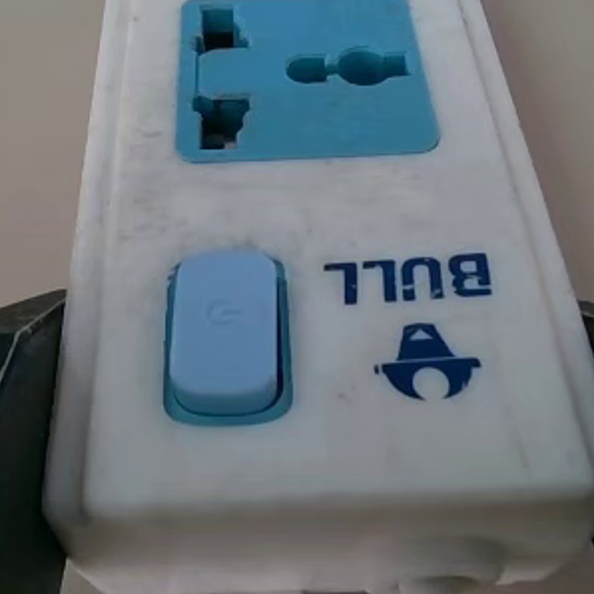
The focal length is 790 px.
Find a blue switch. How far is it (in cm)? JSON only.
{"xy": [228, 296], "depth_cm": 8.0}
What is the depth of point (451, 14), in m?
0.110
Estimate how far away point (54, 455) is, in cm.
7.5
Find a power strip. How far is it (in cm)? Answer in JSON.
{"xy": [329, 389], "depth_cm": 7.7}
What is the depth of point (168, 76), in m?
0.104
